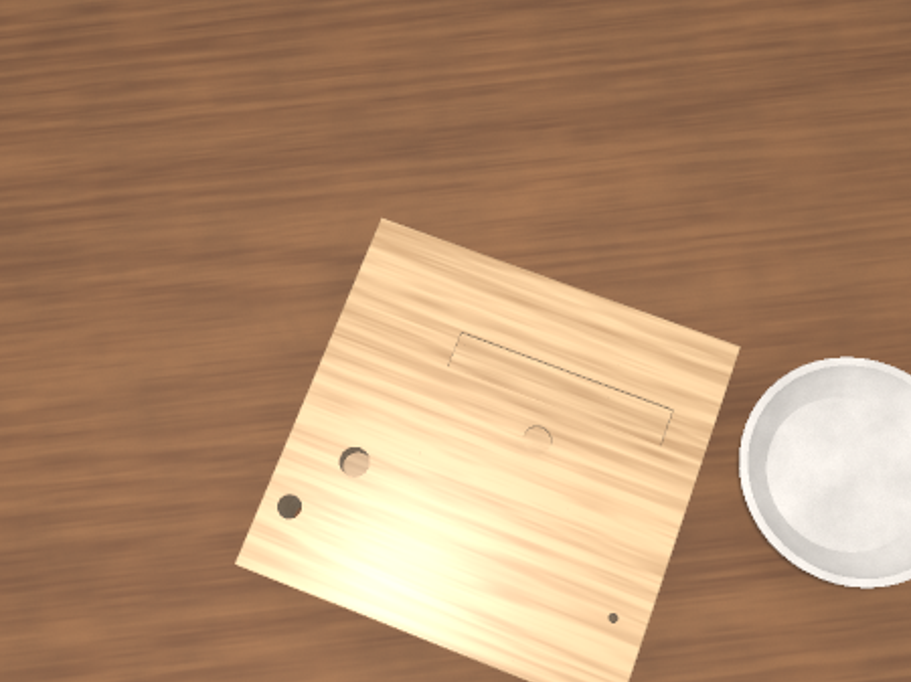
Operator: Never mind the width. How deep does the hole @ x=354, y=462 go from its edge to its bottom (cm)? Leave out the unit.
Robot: 2
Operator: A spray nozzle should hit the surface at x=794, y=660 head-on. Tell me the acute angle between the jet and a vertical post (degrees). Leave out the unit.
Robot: 0
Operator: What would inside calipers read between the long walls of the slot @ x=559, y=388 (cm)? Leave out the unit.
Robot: 2
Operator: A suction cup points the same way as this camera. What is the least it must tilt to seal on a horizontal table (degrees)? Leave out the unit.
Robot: 17
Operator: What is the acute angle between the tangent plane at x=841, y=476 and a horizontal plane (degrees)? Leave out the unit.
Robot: 0
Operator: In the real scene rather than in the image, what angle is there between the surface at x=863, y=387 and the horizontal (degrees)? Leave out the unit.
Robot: 39
